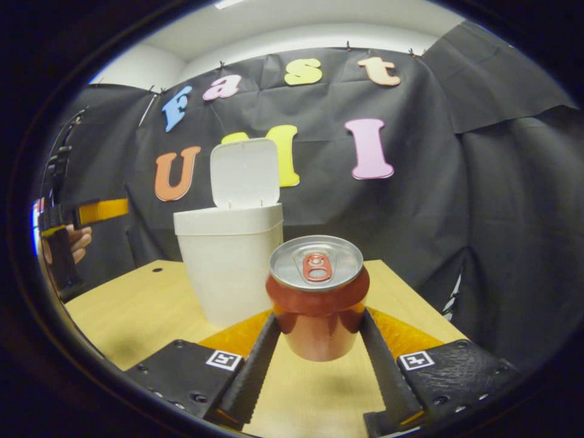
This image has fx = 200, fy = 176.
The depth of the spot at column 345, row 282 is 0.092 meters.
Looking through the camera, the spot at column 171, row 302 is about 0.457 meters away.
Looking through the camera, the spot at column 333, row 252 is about 0.113 meters away.
